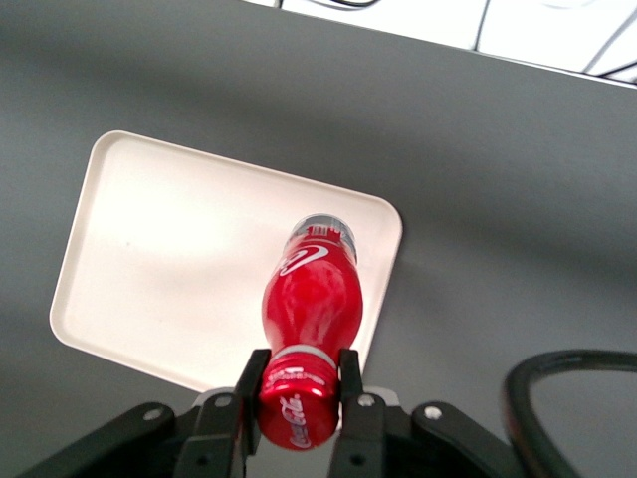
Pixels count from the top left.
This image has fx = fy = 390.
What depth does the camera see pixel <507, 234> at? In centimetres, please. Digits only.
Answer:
41.7
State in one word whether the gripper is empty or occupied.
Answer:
Occupied
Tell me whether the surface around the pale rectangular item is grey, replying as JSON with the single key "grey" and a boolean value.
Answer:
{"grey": true}
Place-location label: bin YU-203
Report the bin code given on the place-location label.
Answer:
Bin YU-203
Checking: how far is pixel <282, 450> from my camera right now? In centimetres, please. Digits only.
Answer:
43.6
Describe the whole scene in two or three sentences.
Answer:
A black robotic gripper holds a red Coca-Cola bottle over a pale rectangular tray. The tray rests on a plain grey surface, and a black cable curves in at the lower right. A bright white area with dark lines is visible along the top right edge.
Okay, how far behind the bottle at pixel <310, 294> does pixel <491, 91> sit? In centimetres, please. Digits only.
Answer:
25.1
